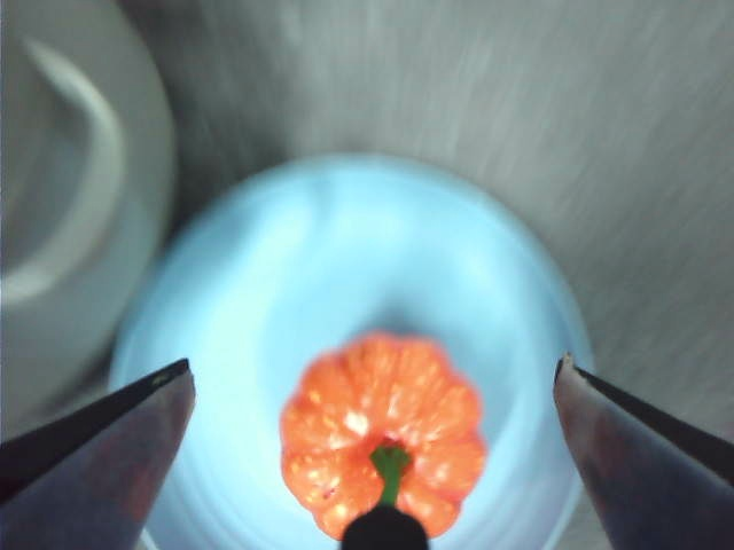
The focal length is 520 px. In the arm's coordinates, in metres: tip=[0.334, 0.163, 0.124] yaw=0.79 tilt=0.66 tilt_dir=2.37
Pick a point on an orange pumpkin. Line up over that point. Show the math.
Orange pumpkin: at (381, 448)
Going straight down, the gripper lands at: (375, 388)
Error right in the picture ≈ 0.002 m
Error up in the picture ≈ -0.021 m
Picture right, in the arm's axes = (cos(yaw), sin(yaw)) = (cos(0.79), sin(0.79)) = (0.704, 0.710)
Picture up, in the arm's axes = (-sin(yaw), cos(yaw)) = (-0.710, 0.704)
Move = error right × picture right + error up × picture up = 0.002 × (0.704, 0.710) + (-0.021) × (-0.710, 0.704) = (0.016, -0.013) m
Goal = tip + move = (0.334, 0.163) + (0.016, -0.013) = (0.350, 0.150) m
Length of the move = √(0.016² + (-0.013)²) = 0.021 m
Lined up to begin with (within 0.02 m)? 0.021 ≥ 0.02, so no
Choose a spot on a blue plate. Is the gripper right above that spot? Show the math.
Blue plate: at (345, 264)
Going straight down, the gripper lands at: (375, 388)
Error right in the picture ≈ -0.015 m
Error up in the picture ≈ 0.064 m
Picture right, in the arm's axes = (cos(yaw), sin(yaw)) = (cos(0.79), sin(0.79)) = (0.704, 0.710)
Picture up, in the arm's axes = (-sin(yaw), cos(yaw)) = (-0.710, 0.704)
Move = error right × picture right + error up × picture up = -0.015 × (0.704, 0.710) + 0.064 × (-0.710, 0.704) = (-0.056, 0.034) m
Goal = tip + move = (0.334, 0.163) + (-0.056, 0.034) = (0.278, 0.197) m
Length of the move = √((-0.056)² + 0.034²) = 0.066 m
Lined up (within 0.02 m)? 0.066 ≥ 0.02, so no
